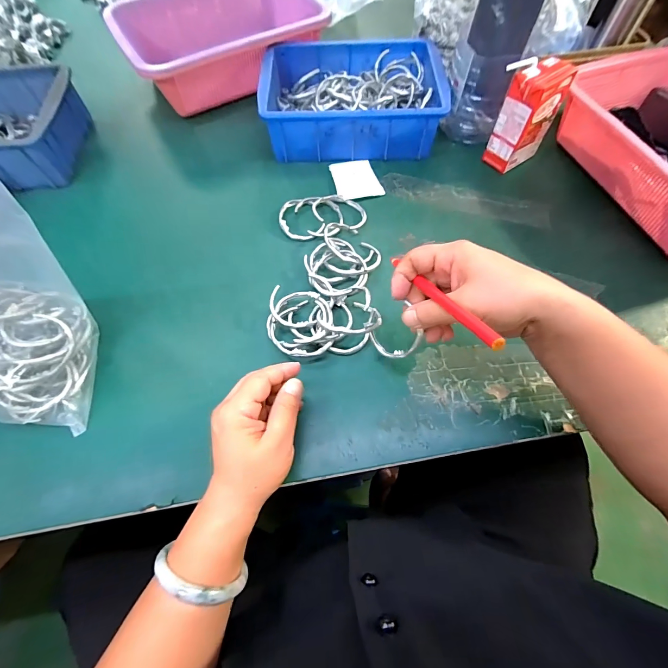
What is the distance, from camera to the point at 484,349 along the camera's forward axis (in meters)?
0.353

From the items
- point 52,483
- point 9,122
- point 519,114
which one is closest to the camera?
point 52,483

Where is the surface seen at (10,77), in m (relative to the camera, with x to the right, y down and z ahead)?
(-0.466, -0.370, 0.489)

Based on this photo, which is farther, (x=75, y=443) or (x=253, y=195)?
(x=253, y=195)

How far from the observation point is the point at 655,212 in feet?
1.263

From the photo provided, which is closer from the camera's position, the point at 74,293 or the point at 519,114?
the point at 74,293

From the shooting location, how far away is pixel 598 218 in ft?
1.373

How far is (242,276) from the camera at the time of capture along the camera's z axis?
40.0 cm

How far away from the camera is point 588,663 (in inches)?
6.11

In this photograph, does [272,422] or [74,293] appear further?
[74,293]

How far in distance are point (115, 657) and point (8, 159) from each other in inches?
21.36

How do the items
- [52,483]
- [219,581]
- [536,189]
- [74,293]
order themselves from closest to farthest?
[219,581]
[52,483]
[74,293]
[536,189]

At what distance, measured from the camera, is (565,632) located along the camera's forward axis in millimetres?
172

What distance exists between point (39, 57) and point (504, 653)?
96.2 centimetres

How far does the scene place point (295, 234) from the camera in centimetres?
42.2

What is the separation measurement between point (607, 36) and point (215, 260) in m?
0.661

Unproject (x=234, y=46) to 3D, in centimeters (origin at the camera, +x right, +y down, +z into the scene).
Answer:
(-13.9, -40.3, 47.5)

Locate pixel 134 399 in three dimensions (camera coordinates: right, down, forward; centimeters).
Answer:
(-19.5, 6.4, 33.3)

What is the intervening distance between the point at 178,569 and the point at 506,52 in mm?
645

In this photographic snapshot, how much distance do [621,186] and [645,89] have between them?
197 mm

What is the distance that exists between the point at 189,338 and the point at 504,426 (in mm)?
328

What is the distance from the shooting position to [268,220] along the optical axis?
1.431 ft

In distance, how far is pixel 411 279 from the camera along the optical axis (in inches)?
11.23
